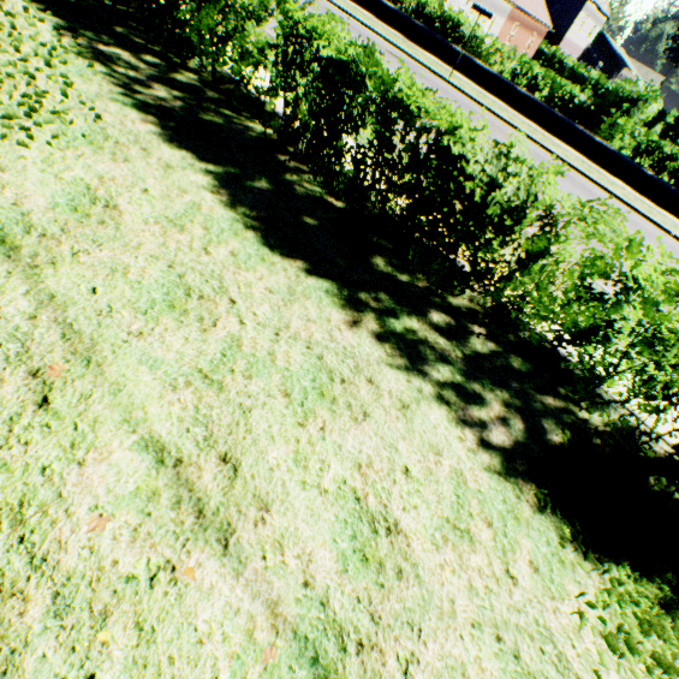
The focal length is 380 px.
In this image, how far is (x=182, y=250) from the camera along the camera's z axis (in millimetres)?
3931

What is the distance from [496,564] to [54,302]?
3.98 m

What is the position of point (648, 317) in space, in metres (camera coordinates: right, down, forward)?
(2.91, -0.20, 3.52)

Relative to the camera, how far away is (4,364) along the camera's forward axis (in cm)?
264

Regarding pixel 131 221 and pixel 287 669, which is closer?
pixel 287 669

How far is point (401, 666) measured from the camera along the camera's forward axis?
2283 mm

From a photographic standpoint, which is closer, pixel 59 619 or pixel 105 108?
pixel 59 619

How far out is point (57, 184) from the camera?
3.92m

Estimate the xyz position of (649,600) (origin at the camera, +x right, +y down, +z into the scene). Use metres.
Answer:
(2.65, 2.23, 3.16)

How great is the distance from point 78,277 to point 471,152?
3.79 metres

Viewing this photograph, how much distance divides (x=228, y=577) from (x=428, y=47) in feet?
77.4

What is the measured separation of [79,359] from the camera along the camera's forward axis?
283cm

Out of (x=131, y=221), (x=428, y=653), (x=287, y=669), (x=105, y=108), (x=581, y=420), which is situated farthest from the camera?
(x=105, y=108)

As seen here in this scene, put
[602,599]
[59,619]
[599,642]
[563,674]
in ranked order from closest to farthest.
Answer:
1. [59,619]
2. [563,674]
3. [599,642]
4. [602,599]

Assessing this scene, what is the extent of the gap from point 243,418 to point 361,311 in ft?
6.20

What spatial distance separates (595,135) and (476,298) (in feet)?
54.6

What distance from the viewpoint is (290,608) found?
2.29 m

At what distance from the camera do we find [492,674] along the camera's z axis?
241cm

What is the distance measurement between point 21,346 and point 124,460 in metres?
1.13

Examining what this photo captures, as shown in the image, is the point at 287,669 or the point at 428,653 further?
the point at 428,653

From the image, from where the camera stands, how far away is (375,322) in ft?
14.0

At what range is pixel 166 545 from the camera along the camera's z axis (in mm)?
2287

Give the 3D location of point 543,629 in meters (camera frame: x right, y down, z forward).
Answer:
(1.48, 2.10, 2.71)
